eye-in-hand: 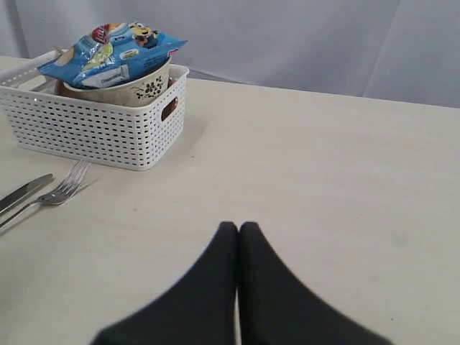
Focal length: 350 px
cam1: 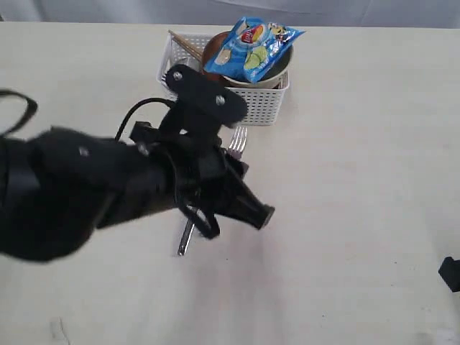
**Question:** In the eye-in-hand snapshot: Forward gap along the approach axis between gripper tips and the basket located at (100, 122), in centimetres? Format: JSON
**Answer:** {"estimate_cm": 29.7}

